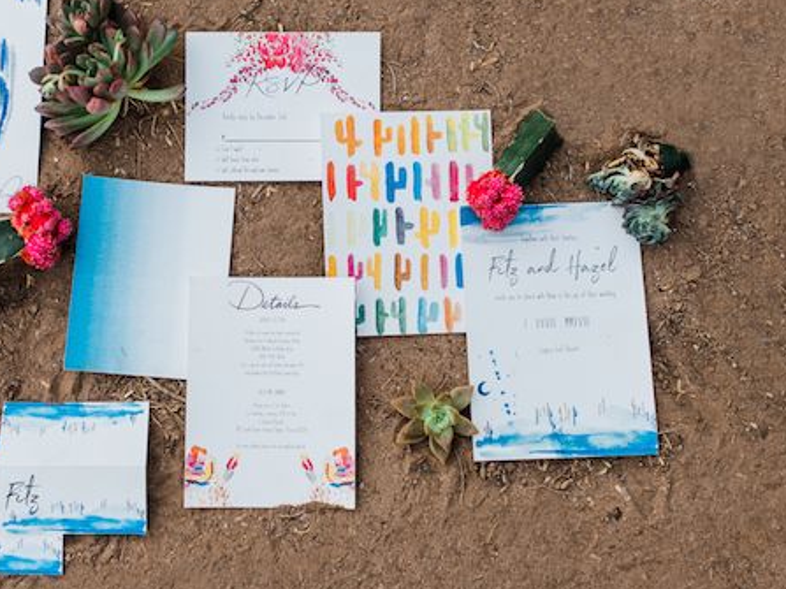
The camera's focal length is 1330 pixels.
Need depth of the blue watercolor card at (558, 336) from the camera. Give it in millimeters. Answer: 936 millimeters
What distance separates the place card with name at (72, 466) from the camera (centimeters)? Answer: 92.2 centimeters
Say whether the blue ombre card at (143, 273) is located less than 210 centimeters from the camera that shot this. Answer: yep
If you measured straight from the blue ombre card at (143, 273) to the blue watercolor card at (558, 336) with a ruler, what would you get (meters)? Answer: 0.294 meters
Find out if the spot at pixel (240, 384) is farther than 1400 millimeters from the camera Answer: nope
